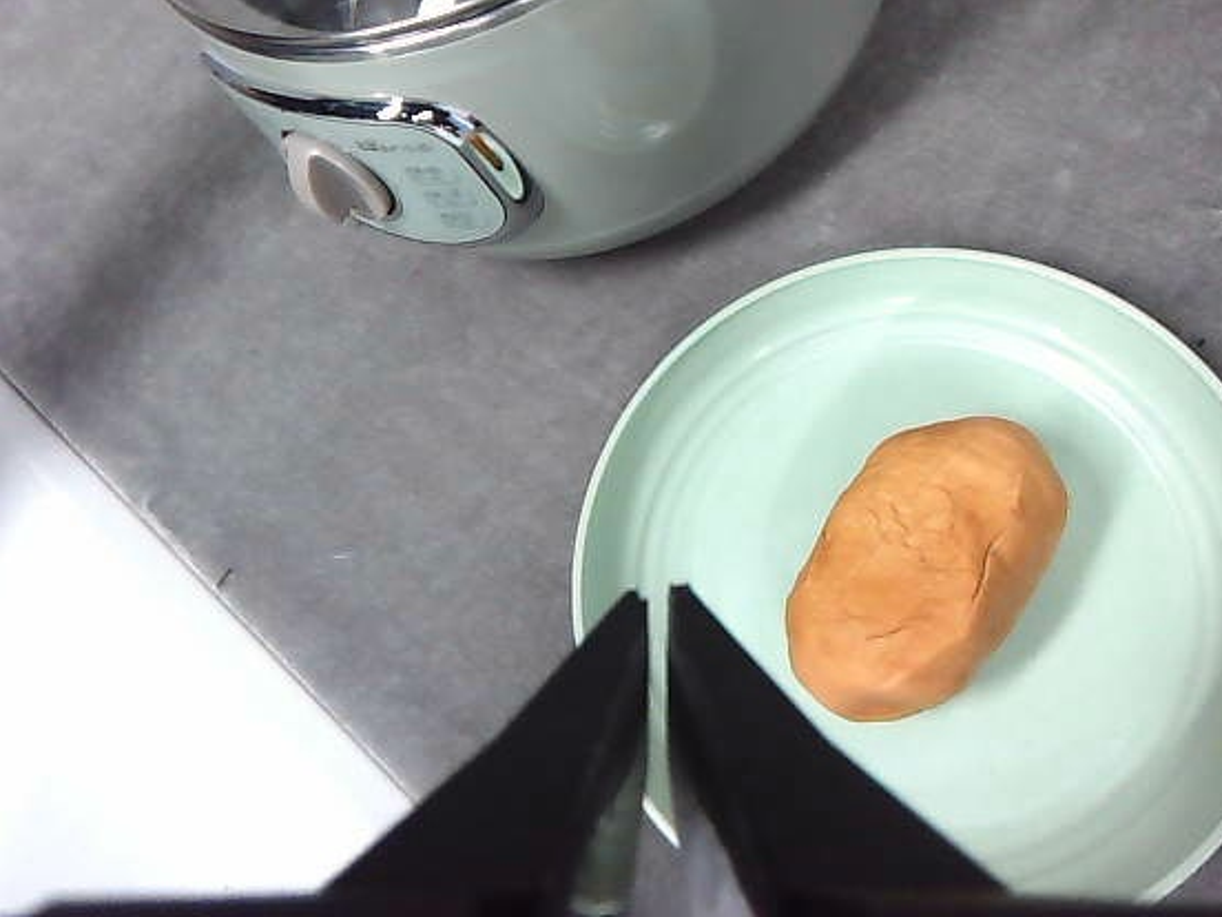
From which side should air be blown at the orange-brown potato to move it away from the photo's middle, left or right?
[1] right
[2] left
[2]
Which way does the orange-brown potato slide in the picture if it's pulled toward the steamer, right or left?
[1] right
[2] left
[2]
